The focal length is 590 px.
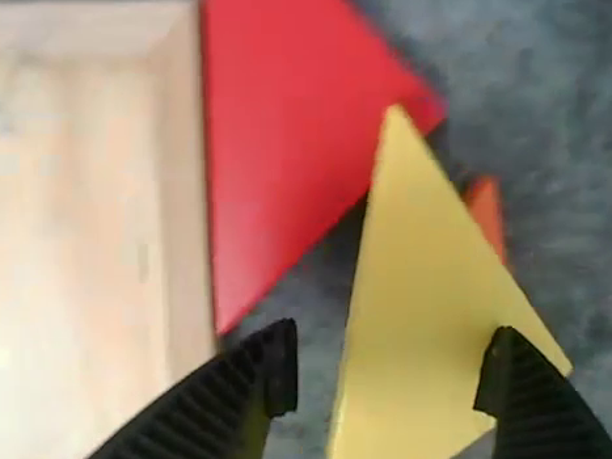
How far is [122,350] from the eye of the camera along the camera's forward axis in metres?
0.147

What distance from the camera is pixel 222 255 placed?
0.453 ft

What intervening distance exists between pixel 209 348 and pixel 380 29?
8.3 cm

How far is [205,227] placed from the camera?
0.454 ft

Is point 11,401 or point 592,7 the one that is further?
point 11,401

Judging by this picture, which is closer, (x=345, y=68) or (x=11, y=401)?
(x=345, y=68)

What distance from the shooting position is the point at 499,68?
0.128m

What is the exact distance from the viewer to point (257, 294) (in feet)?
0.455

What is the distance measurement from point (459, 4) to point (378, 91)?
0.080 feet

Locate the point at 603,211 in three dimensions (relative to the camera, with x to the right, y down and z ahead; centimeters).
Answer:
(6.7, -0.4, 13.3)

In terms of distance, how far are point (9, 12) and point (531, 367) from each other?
13.0 cm

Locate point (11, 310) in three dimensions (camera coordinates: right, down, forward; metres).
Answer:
(-0.072, 0.020, 0.147)

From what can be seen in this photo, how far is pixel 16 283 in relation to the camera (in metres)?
0.145

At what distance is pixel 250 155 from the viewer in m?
0.134

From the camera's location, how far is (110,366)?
0.148m

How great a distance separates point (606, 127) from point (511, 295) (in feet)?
0.137

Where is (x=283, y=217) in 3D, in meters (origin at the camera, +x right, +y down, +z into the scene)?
(-0.005, -0.003, 0.135)

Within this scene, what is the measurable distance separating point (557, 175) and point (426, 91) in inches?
1.38

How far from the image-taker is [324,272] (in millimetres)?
140

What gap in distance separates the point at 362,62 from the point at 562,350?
82 millimetres

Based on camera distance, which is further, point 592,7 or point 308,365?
point 308,365
